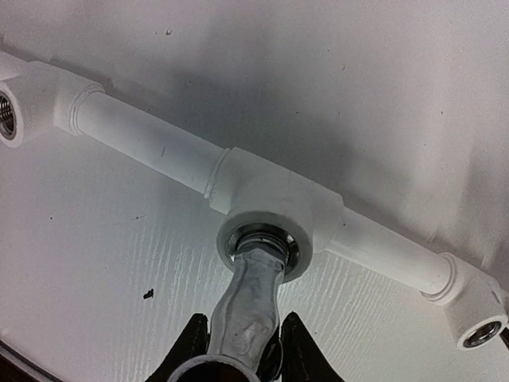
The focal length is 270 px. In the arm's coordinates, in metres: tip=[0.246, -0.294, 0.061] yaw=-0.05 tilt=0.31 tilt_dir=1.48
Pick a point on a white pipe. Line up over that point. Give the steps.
White pipe: at (170, 150)
Spot straight below the gripper: (247, 258)
Error right in the image ~ -0.036 m
Error up in the image ~ 0.064 m
Image right, in the arm's axes = (cos(yaw), sin(yaw)) = (cos(-0.05), sin(-0.05)) = (0.999, -0.050)
Image up, in the arm's axes = (-sin(yaw), cos(yaw)) = (0.050, 0.999)
Move = error right * image right + error up * image up = -0.036 * (0.999, -0.050) + 0.064 * (0.050, 0.999) = (-0.033, 0.066) m
Target = tip + move = (0.246, -0.294) + (-0.033, 0.066) = (0.213, -0.228) m
Distance to move = sqrt((-0.033)**2 + 0.066**2) = 0.074 m
Lined up before moving (within 0.02 m)? 0.074 >= 0.02, so no
